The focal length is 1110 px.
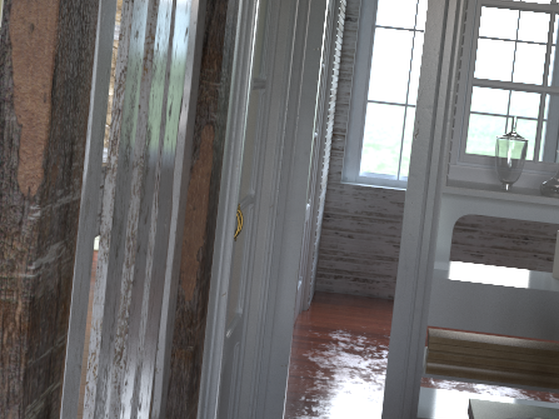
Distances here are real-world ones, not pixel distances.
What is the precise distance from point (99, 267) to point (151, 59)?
408 mm

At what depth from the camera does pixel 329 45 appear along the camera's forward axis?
23.2ft

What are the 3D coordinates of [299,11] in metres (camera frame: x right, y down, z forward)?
(0.08, -0.74, 4.13)

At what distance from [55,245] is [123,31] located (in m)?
0.54

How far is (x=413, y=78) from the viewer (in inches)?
315

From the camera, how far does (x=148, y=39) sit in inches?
80.2

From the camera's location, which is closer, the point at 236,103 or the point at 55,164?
the point at 55,164

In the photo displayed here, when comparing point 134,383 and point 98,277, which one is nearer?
point 98,277

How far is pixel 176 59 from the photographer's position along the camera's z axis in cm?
228

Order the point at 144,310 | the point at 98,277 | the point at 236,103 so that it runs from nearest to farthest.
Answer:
the point at 98,277 → the point at 144,310 → the point at 236,103

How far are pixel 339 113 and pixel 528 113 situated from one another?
3.54 meters

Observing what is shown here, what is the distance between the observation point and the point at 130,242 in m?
2.10

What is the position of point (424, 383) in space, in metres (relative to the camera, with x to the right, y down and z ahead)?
(0.77, 0.92, 5.93)

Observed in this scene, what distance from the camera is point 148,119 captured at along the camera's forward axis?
2077 millimetres

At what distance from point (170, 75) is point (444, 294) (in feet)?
7.35

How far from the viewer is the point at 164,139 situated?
2255 millimetres

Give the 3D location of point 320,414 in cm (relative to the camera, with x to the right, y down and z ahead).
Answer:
(20, 95, 523)

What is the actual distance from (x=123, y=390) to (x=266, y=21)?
200cm

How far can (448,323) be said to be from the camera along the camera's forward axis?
4234mm

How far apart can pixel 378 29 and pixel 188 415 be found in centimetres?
563

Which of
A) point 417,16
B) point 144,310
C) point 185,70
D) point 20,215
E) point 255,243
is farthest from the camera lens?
point 417,16

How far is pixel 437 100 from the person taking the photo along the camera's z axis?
4122 millimetres

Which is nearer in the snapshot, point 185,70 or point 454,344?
point 185,70
